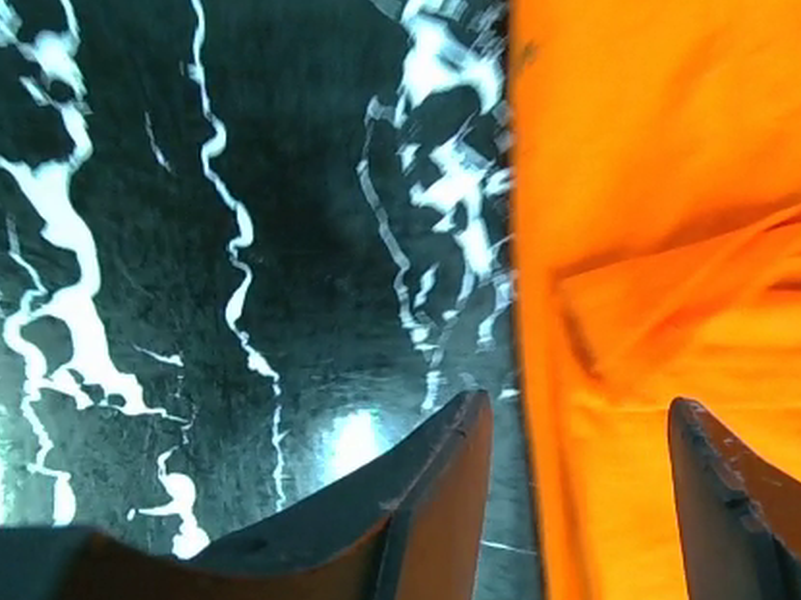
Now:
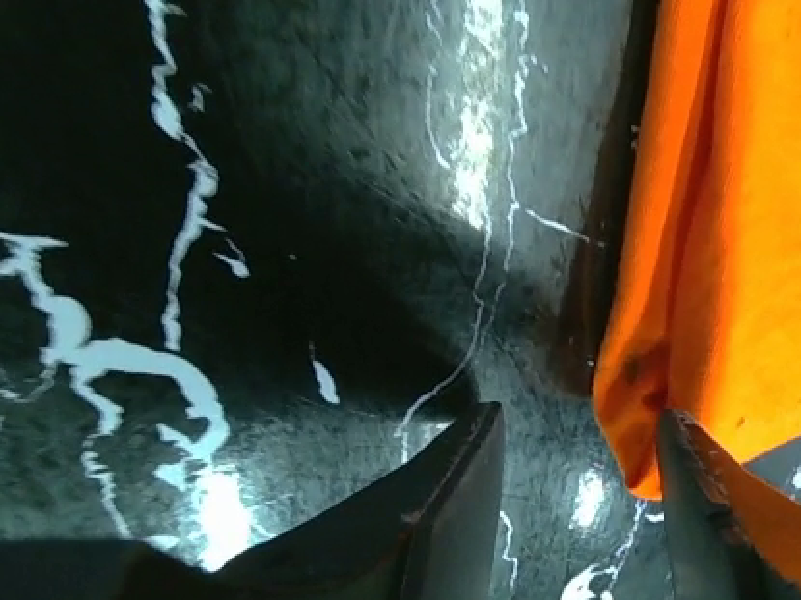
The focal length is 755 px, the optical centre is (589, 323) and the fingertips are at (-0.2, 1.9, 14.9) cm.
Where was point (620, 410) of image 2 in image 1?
out of view
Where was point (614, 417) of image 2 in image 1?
out of view
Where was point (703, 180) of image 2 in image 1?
[575, 511]
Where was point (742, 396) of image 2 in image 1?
out of view
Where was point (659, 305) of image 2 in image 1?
[575, 589]
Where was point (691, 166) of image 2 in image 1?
[569, 504]
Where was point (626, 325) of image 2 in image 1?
out of view
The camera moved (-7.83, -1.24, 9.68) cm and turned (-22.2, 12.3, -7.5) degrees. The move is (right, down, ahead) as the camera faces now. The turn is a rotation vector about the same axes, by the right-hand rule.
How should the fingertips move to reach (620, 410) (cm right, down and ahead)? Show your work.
In image 1: out of view, so can't triangulate
Depth by eye ~ 16.1 cm
Right of the camera = (x - centre x) * depth / focal length = (620 - 589) * 16.1 / 755 = 0.7 cm
Down from the camera = (y - centre y) * depth / focal length = (410 - 323) * 16.1 / 755 = 1.9 cm
From the fingertips = (right, down, depth) - fingertips = (0.7, 1.9, 16.1) - (-0.2, 1.9, 14.9) = (0.9, 0.0, 1.2) cm
Between the fingers? maybe
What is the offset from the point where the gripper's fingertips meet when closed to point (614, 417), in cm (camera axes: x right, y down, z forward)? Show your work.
In image 1: out of view, so can't triangulate
Depth by eye ~ 16.2 cm
Right of the camera = (x - centre x) * depth / focal length = (614 - 589) * 16.2 / 755 = 0.5 cm
Down from the camera = (y - centre y) * depth / focal length = (417 - 323) * 16.2 / 755 = 2.0 cm
From the fingertips = (right, down, depth) - fingertips = (0.5, 2.0, 16.2) - (-0.2, 1.9, 14.9) = (0.7, 0.1, 1.3) cm
Between the fingers? maybe
